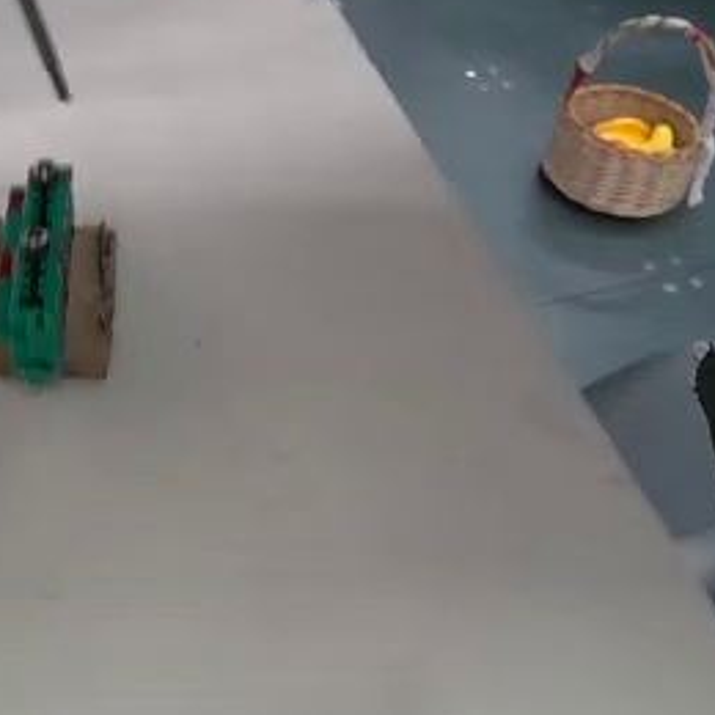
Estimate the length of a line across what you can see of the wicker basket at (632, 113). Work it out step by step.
Physical size ≈ 18.6 cm
Edge pixels: (568, 95), (713, 137)
Apparent size = sqrt((713 - 568)^2 + (137 - 95)^2) = 151 px
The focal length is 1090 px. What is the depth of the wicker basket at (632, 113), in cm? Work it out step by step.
Distance from the camera = focal length * physical size / apparent size = 1090 * 18.6 / 151 = 134.3 cm
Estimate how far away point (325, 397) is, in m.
0.19
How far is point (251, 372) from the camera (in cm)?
19.6
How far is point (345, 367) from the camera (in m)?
0.20
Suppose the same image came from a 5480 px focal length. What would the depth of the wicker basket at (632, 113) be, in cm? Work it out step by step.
Distance from the camera = focal length * physical size / apparent size = 5480 * 18.6 / 151 = 675.0 cm
